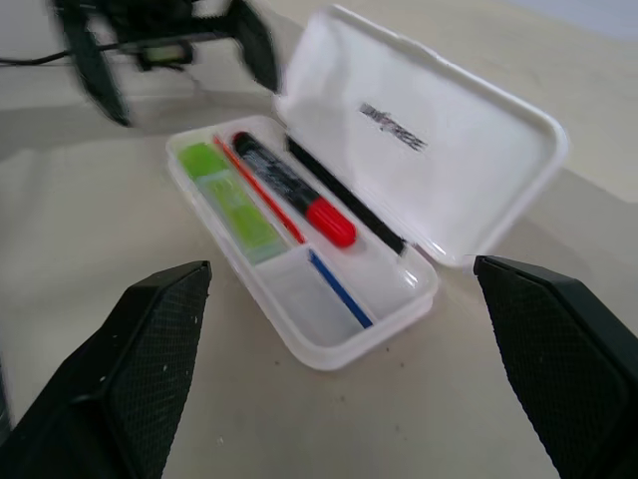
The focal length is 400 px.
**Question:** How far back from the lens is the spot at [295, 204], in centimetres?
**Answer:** 25.0

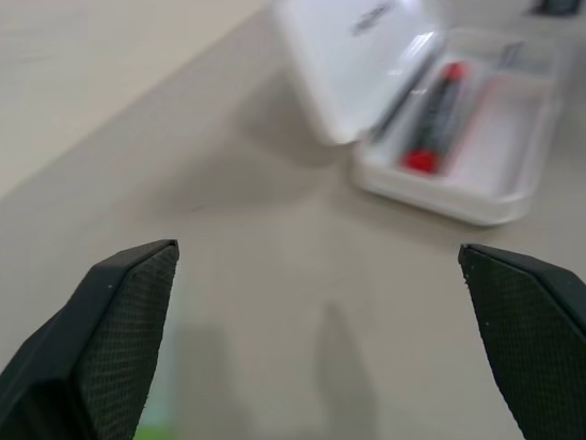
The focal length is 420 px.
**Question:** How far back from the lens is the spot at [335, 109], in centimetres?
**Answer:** 21.6

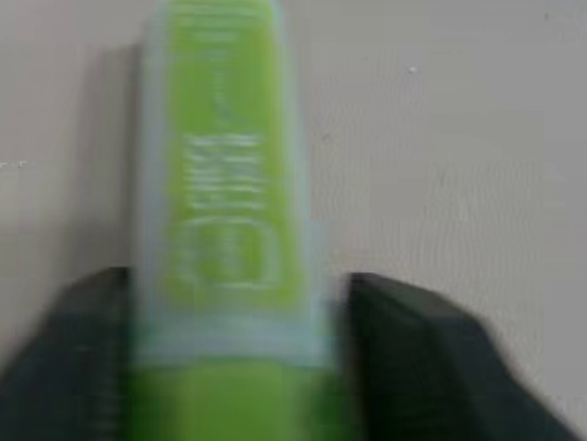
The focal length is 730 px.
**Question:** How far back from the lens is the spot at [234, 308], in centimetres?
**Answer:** 8.7

